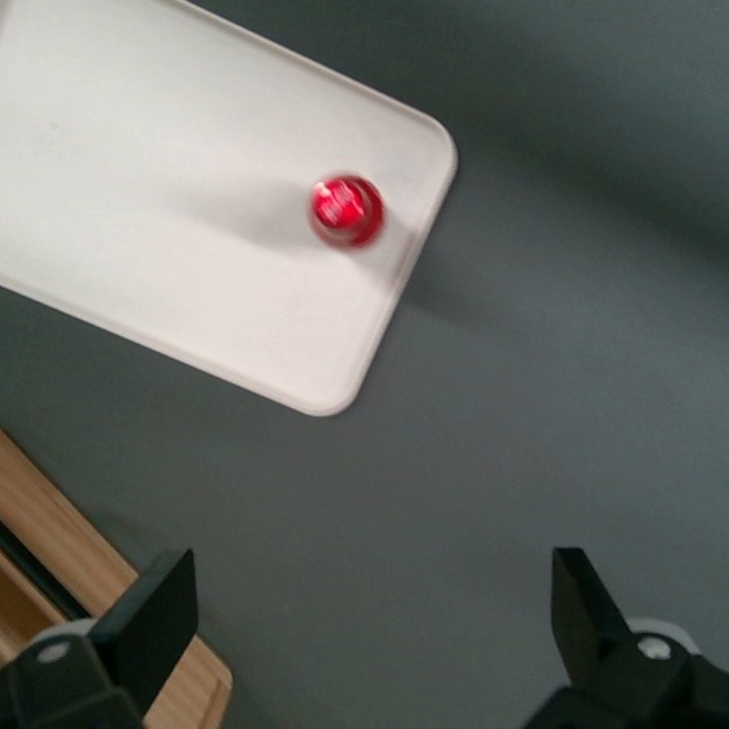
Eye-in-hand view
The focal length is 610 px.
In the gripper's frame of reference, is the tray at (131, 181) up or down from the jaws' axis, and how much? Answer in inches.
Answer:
up 5.9
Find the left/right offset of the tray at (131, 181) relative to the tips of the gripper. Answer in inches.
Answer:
left 8.5
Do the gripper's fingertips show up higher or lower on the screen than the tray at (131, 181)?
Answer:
lower
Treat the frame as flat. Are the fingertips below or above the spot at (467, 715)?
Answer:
above
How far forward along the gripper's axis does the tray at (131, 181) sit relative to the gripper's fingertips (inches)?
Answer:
14.1
